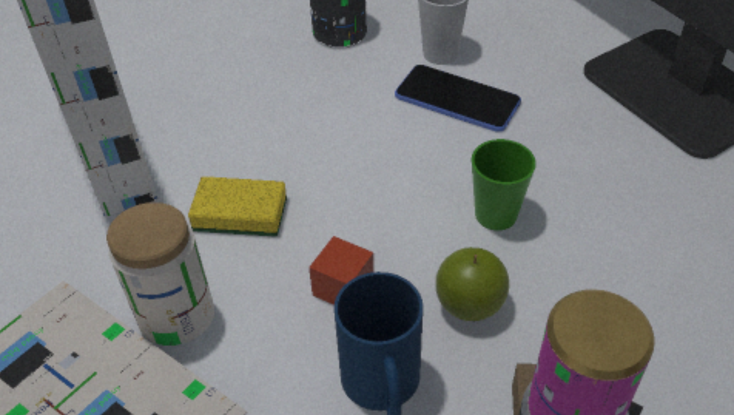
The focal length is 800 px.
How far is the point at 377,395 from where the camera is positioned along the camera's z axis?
707 millimetres

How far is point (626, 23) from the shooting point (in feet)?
3.704

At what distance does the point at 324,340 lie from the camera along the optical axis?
78.1 cm

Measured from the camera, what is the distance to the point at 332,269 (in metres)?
0.781

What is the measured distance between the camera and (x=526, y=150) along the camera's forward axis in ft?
2.738

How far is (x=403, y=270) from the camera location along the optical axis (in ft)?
2.741

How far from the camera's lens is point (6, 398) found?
72.7 centimetres

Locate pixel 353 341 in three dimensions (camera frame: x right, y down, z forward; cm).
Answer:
(-1.0, 10.9, 65.4)

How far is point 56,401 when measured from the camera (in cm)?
72.3

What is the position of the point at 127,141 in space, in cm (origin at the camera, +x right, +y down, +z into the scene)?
(-24.1, -6.7, 84.2)

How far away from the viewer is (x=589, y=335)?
1.735 ft
